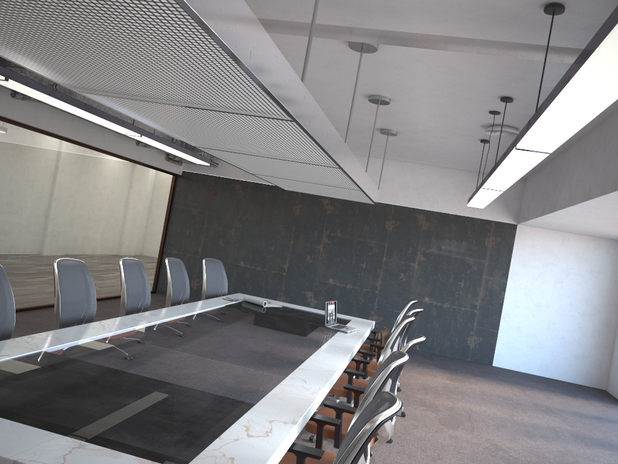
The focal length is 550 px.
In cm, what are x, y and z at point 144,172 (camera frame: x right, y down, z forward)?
(-298, -107, 988)

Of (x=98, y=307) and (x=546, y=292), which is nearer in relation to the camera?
(x=98, y=307)

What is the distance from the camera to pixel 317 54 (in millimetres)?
5027

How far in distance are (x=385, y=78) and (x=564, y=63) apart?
168 cm

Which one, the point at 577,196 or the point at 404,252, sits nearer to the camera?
the point at 577,196

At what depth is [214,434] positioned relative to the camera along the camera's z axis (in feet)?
8.10

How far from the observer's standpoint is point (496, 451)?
5.18 m

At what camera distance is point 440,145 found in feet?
26.6

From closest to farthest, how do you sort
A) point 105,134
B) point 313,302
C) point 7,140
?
point 7,140 < point 105,134 < point 313,302

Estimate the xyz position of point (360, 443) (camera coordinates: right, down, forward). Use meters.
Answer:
(0.17, 0.71, 1.82)

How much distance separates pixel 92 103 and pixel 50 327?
111 inches

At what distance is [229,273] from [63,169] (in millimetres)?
3930

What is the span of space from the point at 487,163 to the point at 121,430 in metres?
7.75

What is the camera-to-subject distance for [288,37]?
4716 mm

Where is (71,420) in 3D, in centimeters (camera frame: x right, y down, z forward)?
(-102, 81, 234)

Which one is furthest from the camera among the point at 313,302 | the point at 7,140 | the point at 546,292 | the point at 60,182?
the point at 313,302

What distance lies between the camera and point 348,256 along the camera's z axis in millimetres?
10283

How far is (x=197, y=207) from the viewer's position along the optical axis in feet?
36.0

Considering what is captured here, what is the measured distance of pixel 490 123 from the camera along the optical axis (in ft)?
20.8

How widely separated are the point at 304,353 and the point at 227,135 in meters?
1.85

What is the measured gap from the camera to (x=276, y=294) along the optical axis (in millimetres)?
10546

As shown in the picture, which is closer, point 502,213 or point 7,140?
point 7,140

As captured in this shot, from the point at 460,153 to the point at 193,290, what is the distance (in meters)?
5.75
